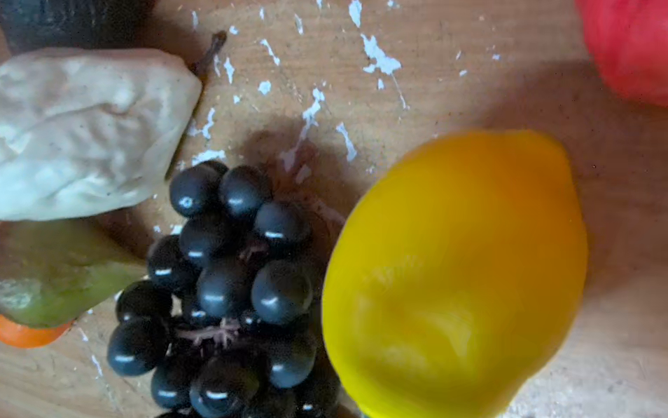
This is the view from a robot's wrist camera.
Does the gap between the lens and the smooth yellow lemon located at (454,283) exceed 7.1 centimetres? yes
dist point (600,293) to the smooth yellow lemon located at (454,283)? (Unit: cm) 6.6 centimetres
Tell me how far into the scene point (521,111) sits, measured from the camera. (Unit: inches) 5.8 inches
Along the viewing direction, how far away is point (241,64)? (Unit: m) 0.219 metres
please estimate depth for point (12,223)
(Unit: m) 0.237 metres
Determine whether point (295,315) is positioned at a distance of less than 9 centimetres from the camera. no
